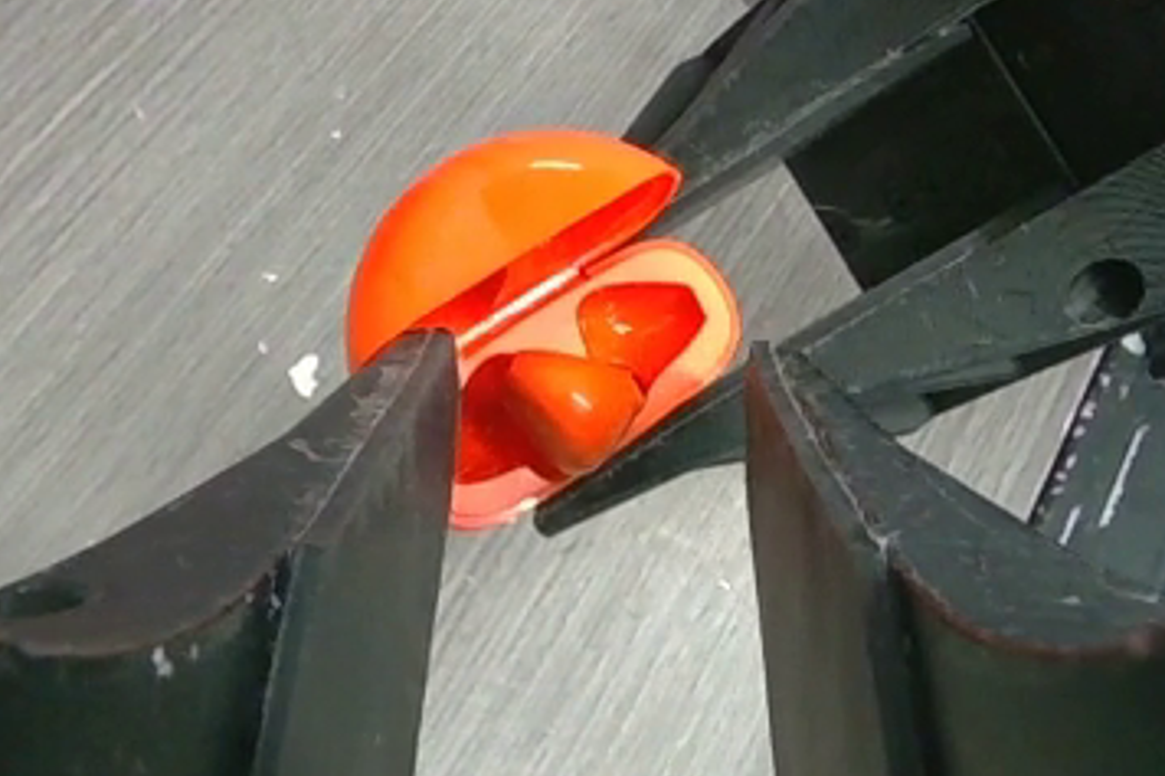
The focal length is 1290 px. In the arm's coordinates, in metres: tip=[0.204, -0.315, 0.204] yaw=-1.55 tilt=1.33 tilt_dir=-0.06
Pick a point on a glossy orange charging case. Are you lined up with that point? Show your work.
Glossy orange charging case: at (587, 325)
Going straight down, the gripper lands at: (570, 382)
Error right in the picture ≈ 0.001 m
Error up in the picture ≈ 0.007 m
Picture right, in the arm's axes = (cos(yaw), sin(yaw)) = (cos(-1.55), sin(-1.55)) = (0.021, -1.000)
Picture up, in the arm's axes = (-sin(yaw), cos(yaw)) = (1.000, 0.021)
Move = error right × picture right + error up × picture up = 0.001 × (0.021, -1.000) + 0.007 × (1.000, 0.021) = (0.007, -0.001) m
New position = tip + move = (0.204, -0.315) + (0.007, -0.001) = (0.211, -0.316) m
Distance to move = √(0.007² + (-0.001)²) = 0.007 m
Lined up (within 0.02 m)? 0.007 < 0.02, so yes
